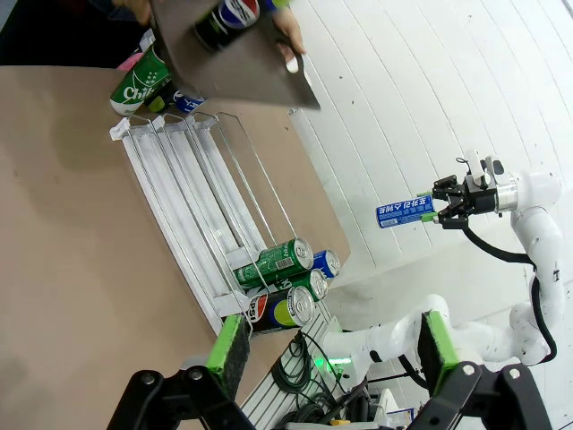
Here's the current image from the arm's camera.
Length of the can near (289, 259)?
(A) 13 cm (B) 7 cm
(A)
How wide should I open the fingers to get around the can near (289, 259)?
(A) 3 cm (B) 5 cm
(B)
